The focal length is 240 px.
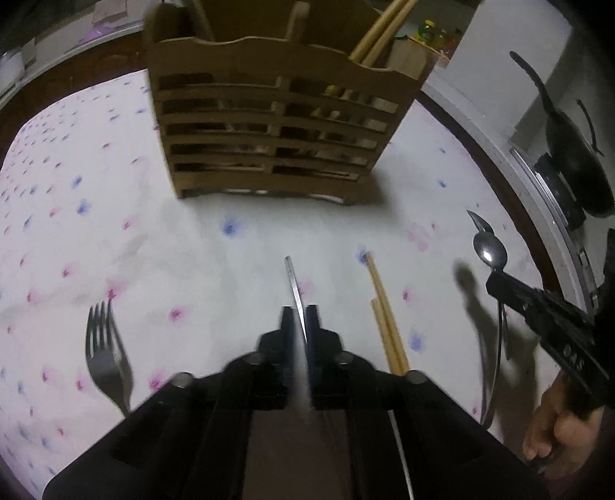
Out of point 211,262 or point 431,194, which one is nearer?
point 211,262

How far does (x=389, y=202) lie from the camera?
7.95 inches

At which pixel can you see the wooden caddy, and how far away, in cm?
[269,131], 12.3 cm

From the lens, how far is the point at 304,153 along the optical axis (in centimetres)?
14.4

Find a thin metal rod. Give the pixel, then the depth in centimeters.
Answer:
[293, 283], 14.5 centimeters

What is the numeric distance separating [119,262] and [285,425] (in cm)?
14.2

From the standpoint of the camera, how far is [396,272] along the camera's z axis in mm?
167

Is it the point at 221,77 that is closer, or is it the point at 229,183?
the point at 221,77

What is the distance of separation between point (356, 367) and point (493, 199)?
378mm

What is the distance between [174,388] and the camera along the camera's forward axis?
2.47 inches

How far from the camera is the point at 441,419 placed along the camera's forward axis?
4.8 centimetres

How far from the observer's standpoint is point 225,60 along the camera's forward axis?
0.079 m

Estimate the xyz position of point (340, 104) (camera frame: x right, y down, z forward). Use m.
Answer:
(0.024, -0.080, 0.109)

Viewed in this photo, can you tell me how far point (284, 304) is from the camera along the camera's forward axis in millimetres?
138

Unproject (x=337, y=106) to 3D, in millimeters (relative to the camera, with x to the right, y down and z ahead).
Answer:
(23, -79, 110)

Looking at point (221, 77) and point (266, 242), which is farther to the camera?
point (266, 242)

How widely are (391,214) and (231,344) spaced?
0.165 metres

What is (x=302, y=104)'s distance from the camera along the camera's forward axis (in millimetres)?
109

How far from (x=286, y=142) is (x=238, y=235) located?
6.7cm
